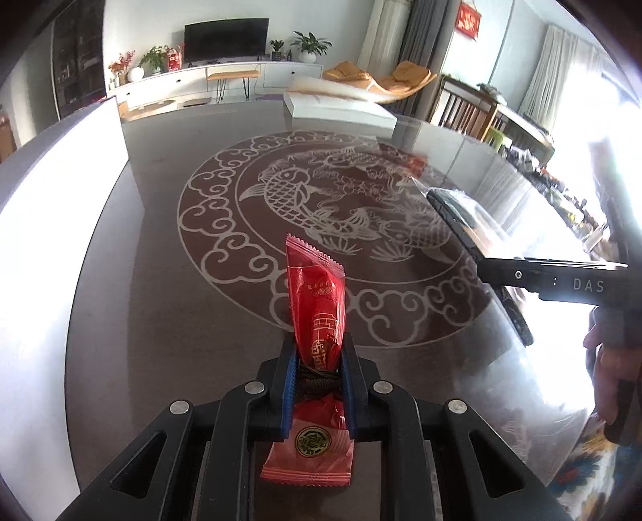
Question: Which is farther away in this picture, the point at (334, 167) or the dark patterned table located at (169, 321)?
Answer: The point at (334, 167).

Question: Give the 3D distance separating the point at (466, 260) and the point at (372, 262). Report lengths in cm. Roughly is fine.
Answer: 11 cm.

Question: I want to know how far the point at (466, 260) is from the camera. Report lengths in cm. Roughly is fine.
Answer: 22 cm.

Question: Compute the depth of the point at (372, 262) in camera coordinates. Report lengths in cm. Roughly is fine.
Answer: 20 cm.

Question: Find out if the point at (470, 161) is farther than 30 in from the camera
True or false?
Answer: False.

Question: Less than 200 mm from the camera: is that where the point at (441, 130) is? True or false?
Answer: False.

